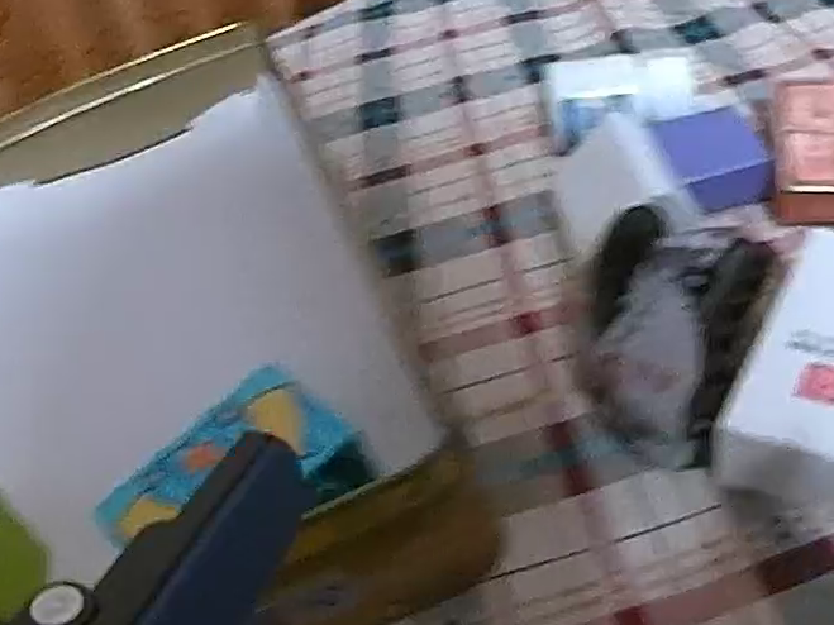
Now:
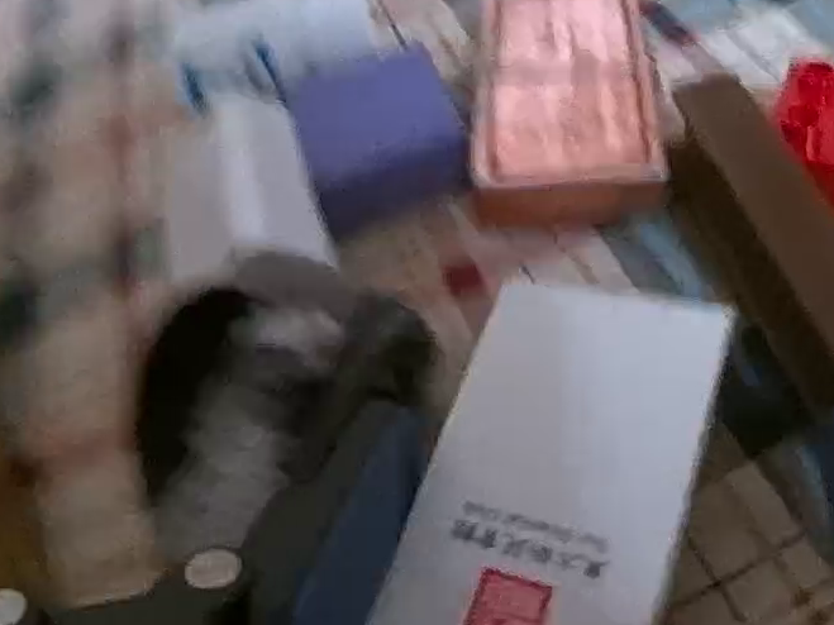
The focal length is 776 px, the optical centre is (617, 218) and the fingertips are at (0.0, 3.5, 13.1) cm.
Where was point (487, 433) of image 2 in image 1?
[809, 299]
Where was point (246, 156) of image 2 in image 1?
[639, 145]
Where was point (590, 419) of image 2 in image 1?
out of view
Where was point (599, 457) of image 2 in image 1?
out of view
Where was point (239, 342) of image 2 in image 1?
[657, 247]
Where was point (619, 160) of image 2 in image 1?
out of view
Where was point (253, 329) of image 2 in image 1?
[664, 241]
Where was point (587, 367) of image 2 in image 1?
out of view
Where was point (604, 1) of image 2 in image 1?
out of view
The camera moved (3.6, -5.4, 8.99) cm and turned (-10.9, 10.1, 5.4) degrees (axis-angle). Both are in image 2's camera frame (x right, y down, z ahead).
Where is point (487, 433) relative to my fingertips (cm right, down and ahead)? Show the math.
Match in image 1: (809, 299)
Lens distortion: small
With the camera's turn undone = (809, 299) rotated by (10.9, -10.1, -5.4) degrees = (668, 139)
Shift in y = 139 - 433 = -294 px
Pixels from centre = 139 - 218 = -79 px
Depth = (focal length × move down - pixels from centre × move ahead) / shift = (776 × (-5.4) - (-79) × 8.99) / (-294) = (-4190.4 - (-710.21)) / (-294) = -3480.19 / (-294) = 11.8 cm
Right of the camera = (x - centre x) × depth / focal length = (487 - 617) × 11.8 / 776 = -2.0 cm
Down from the camera = (y - centre y) × depth / focal length = (433 - 218) × 11.8 / 776 = 3.3 cm
Offset = (right, down, depth) - fingertips = (-2.0, 3.3, 11.8) - (0.0, 3.5, 13.1) = (-2.0, -0.2, -1.3) cm
Between the fingers? maybe
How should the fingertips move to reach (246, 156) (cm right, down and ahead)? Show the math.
Match in image 1: (639, 145)
Lens distortion: too large to triangulate
Estimated depth ≈ 14.6 cm
Right of the camera ≈ -7.6 cm
Down from the camera ≈ -1.3 cm
Offset = (right, down, depth) - fingertips = (-7.6, -1.3, 14.6) - (0.0, 3.5, 13.1) = (-7.6, -4.8, 1.5) cm
Between the fingers? no
